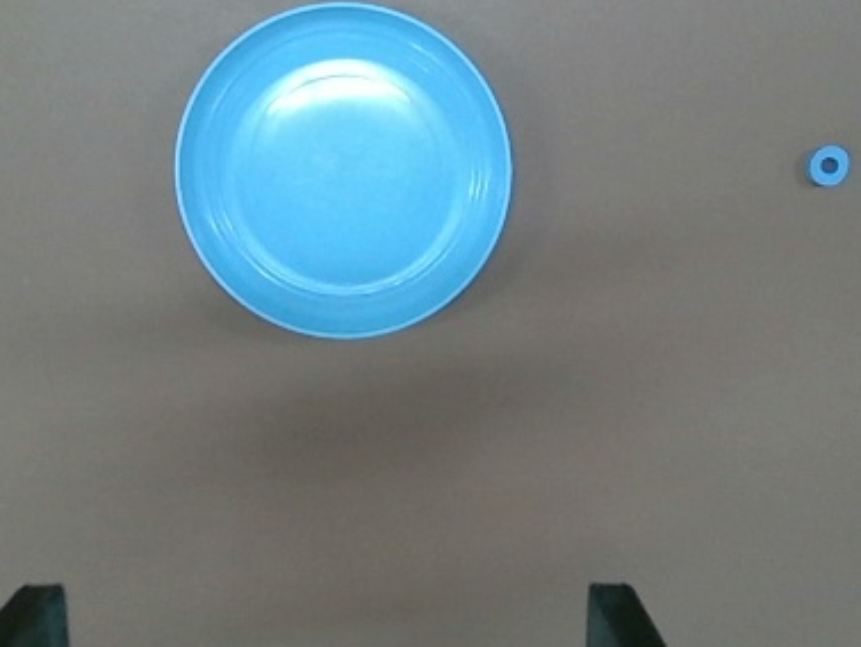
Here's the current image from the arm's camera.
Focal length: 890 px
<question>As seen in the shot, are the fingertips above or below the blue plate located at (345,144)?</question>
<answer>below</answer>
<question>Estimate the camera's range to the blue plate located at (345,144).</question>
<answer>approximately 53.4 centimeters</answer>
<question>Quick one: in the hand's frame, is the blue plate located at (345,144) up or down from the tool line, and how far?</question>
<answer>up by 10.5 centimeters</answer>
